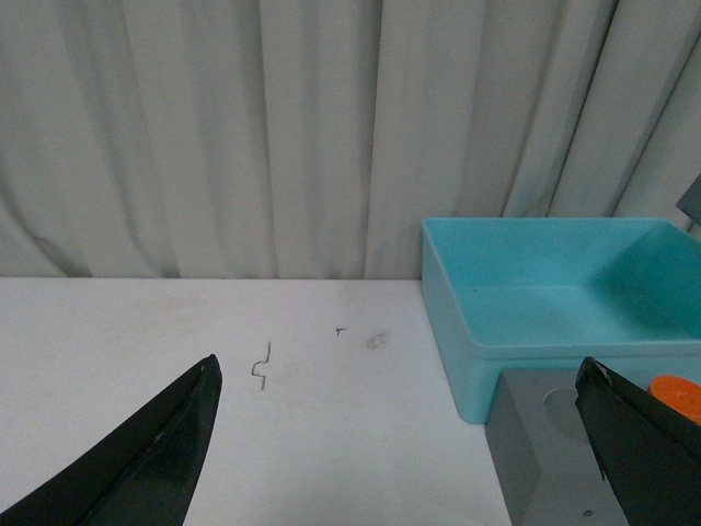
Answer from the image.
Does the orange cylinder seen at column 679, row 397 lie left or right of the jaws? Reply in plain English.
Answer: To center on the orange cylinder seen at column 679, row 397, the arm must translate right.
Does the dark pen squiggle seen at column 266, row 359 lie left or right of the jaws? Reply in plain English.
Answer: To center on the dark pen squiggle seen at column 266, row 359, the arm must translate left.
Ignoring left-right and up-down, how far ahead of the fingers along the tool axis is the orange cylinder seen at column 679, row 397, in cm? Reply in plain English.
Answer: The gripper's remaining advance to be level with the orange cylinder seen at column 679, row 397 is 15.6cm.
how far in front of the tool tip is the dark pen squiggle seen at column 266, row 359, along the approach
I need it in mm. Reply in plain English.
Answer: The gripper's remaining advance to be level with the dark pen squiggle seen at column 266, row 359 is 280mm.
